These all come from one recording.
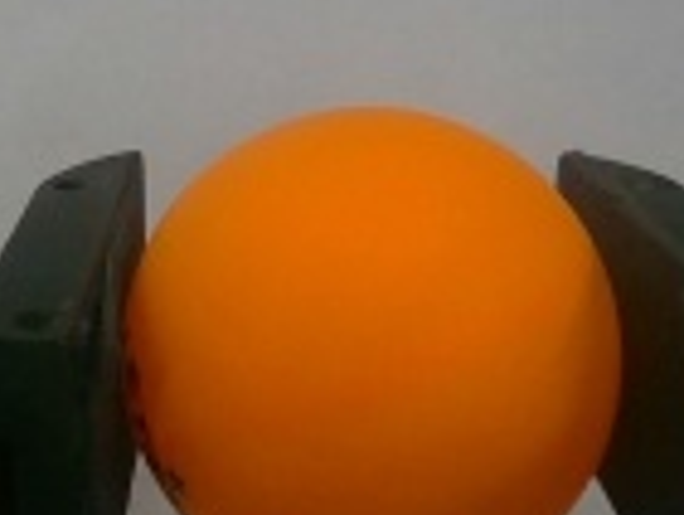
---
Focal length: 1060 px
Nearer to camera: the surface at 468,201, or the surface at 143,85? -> The surface at 468,201.
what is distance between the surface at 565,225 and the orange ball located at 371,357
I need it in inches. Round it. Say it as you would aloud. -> One inch.
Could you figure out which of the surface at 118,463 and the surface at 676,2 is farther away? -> The surface at 676,2.
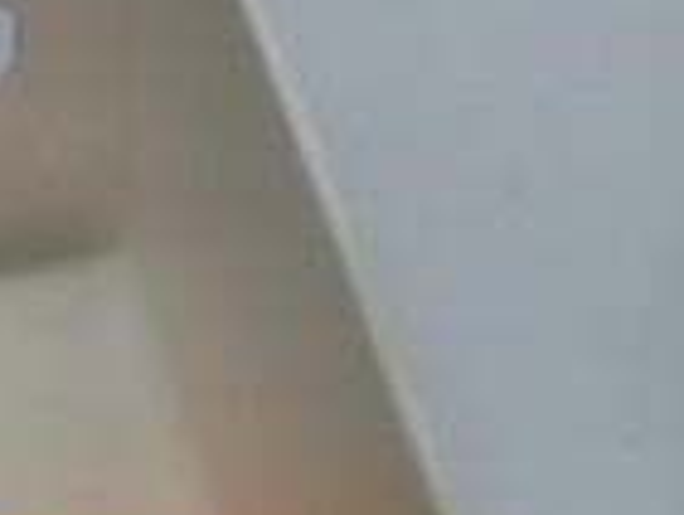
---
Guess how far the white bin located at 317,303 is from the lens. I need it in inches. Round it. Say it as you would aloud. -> Six inches.
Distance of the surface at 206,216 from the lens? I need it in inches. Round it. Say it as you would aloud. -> Seven inches.
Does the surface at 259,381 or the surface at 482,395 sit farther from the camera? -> The surface at 482,395.
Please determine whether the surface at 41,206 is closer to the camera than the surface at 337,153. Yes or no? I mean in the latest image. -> Yes.
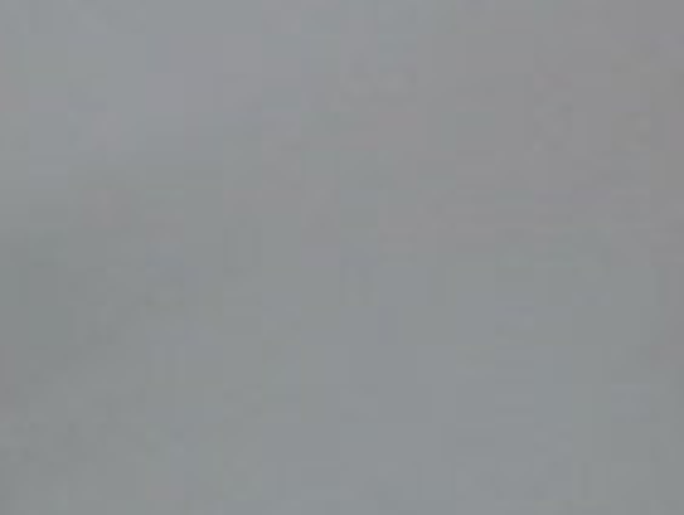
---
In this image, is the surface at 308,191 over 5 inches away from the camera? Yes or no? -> Yes.
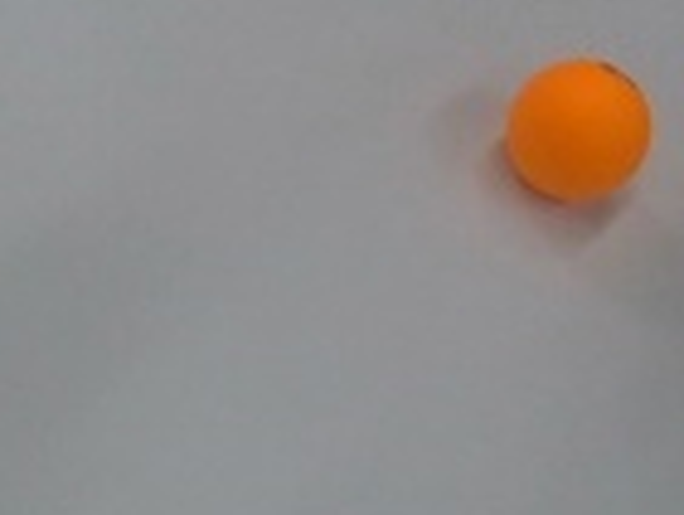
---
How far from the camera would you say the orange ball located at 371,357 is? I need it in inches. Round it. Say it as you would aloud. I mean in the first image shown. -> Three inches.
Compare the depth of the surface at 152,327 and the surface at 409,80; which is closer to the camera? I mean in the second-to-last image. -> The surface at 152,327.
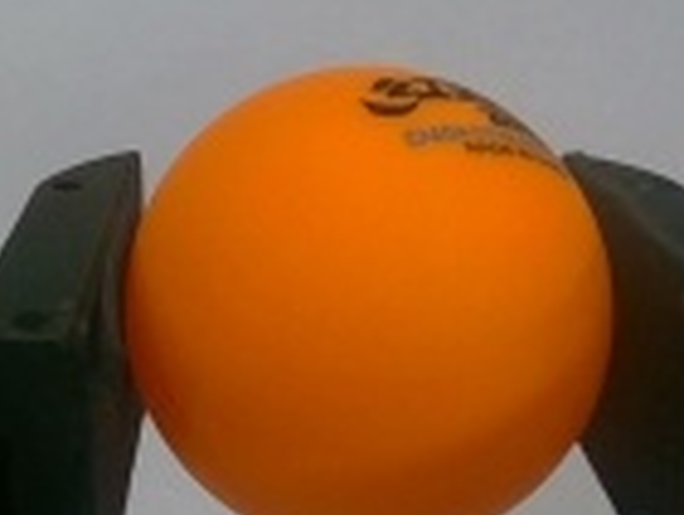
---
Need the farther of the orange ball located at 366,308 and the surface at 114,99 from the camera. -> The surface at 114,99.
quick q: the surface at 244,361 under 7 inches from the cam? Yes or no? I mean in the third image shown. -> No.
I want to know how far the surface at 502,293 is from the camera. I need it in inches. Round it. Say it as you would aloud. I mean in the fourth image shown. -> Twelve inches.
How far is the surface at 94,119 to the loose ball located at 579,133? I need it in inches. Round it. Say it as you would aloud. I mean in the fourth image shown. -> Five inches.
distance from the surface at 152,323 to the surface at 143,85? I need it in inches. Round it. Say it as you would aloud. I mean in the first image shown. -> Three inches.
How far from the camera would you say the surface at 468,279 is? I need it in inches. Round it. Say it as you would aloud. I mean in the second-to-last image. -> Twelve inches.
